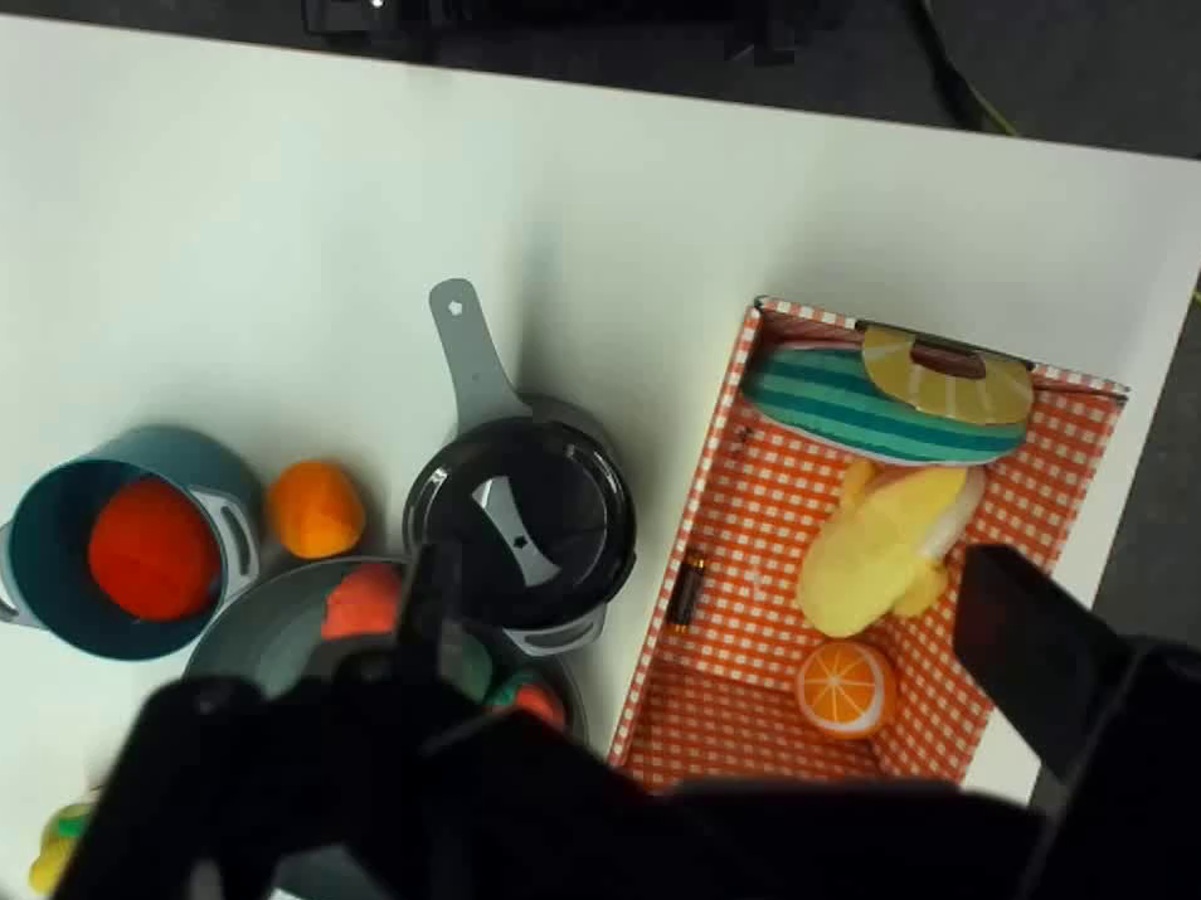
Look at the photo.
Which one is physically more compact, the smaller orange toy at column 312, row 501 or the orange-red roundish plushie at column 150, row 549?
(1) the smaller orange toy (2) the orange-red roundish plushie
(1) the smaller orange toy
Moving the smaller orange toy toward the black pot at column 519, row 492: is that a move to the left or to the right in this view?
(1) right (2) left
(1) right
Using the wrist camera's axes, express the position of the orange-red roundish plushie at column 150, row 549 relative to the black pot at column 519, row 492 as left/right, up/down and forward/back distances.
(1) 0.19 m left, then 0.03 m down, then 0.03 m forward (2) 0.19 m right, then 0.03 m up, then 0.03 m forward (3) 0.19 m right, then 0.03 m down, then 0.03 m forward (4) 0.19 m left, then 0.03 m up, then 0.03 m forward
(1) 0.19 m left, then 0.03 m down, then 0.03 m forward
